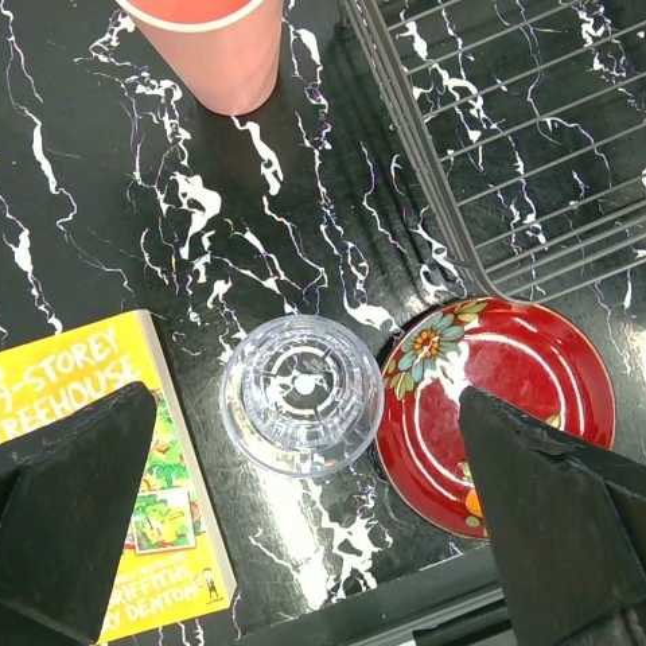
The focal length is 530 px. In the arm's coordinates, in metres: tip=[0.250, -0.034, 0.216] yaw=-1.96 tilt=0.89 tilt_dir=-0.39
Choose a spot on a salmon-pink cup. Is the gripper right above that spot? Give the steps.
Salmon-pink cup: at (220, 43)
Going straight down, the gripper lands at: (312, 364)
Error right in the picture ≈ -0.044 m
Error up in the picture ≈ 0.156 m
Picture right, in the arm's axes = (cos(yaw), sin(yaw)) = (cos(-1.96), sin(-1.96)) = (-0.379, -0.925)
Picture up, in the arm's axes = (-sin(yaw), cos(yaw)) = (0.925, -0.379)
Move = error right * picture right + error up * picture up = -0.044 * (-0.379, -0.925) + 0.156 * (0.925, -0.379) = (0.161, -0.018) m
Target = tip + move = (0.250, -0.034) + (0.161, -0.018) = (0.411, -0.052) m
Length of the move = sqrt(0.161^2 + (-0.018)^2) = 0.162 m
Lined up (within 0.02 m)? 0.162 >= 0.02, so no
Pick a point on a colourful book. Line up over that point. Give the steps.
Colourful book: at (174, 578)
Going straight down, the gripper lands at: (312, 364)
Error right in the picture ≈ -0.086 m
Error up in the picture ≈ -0.135 m
Picture right, in the arm's axes = (cos(yaw), sin(yaw)) = (cos(-1.96), sin(-1.96)) = (-0.379, -0.925)
Picture up, in the arm's axes = (-sin(yaw), cos(yaw)) = (0.925, -0.379)
Move = error right * picture right + error up * picture up = -0.086 * (-0.379, -0.925) + (-0.135) * (0.925, -0.379) = (-0.092, 0.131) m
Target = tip + move = (0.250, -0.034) + (-0.092, 0.131) = (0.158, 0.097) m
Length of the move = sqrt((-0.092)^2 + 0.131^2) = 0.160 m
Already lined up (within 0.02 m)? 0.160 >= 0.02, so no
